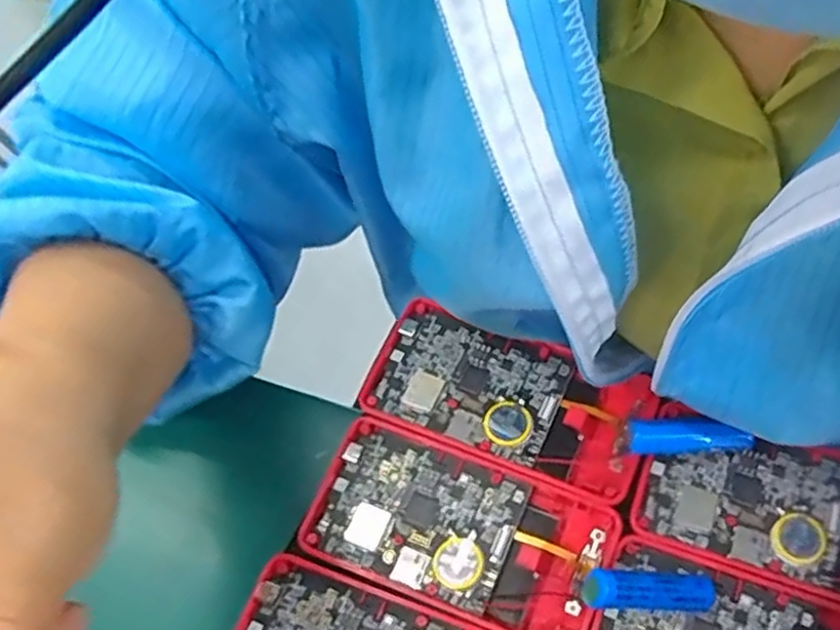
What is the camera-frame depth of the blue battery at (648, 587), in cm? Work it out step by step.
Opposite edges: (580, 588), (716, 595)
Physical size parallel to the image plane ≈ 5.1 cm
Size in the image = sqrt((716 - 580)^2 + (595 - 588)^2) = 136 px
Focal length ≈ 700 px
Distance from the camera = focal length * physical size / size in the image = 700 * 5.1 / 136 = 26.2 cm
